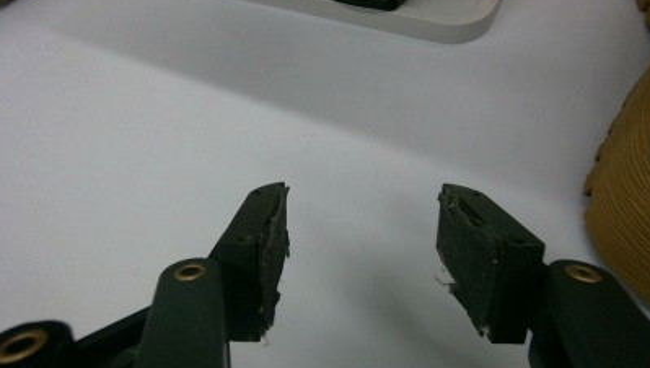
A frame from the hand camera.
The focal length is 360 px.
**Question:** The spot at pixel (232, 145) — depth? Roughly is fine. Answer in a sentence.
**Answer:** In camera coordinates, the spot at pixel (232, 145) has a depth of 7 inches.

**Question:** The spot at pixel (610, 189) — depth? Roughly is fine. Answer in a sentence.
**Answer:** In camera coordinates, the spot at pixel (610, 189) has a depth of 5 inches.

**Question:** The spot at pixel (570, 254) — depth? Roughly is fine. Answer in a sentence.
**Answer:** In camera coordinates, the spot at pixel (570, 254) has a depth of 5 inches.

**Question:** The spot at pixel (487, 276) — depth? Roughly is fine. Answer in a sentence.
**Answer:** In camera coordinates, the spot at pixel (487, 276) has a depth of 3 inches.

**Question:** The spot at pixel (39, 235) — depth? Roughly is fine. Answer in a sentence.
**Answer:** In camera coordinates, the spot at pixel (39, 235) has a depth of 6 inches.

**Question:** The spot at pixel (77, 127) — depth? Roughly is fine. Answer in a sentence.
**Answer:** In camera coordinates, the spot at pixel (77, 127) has a depth of 8 inches.

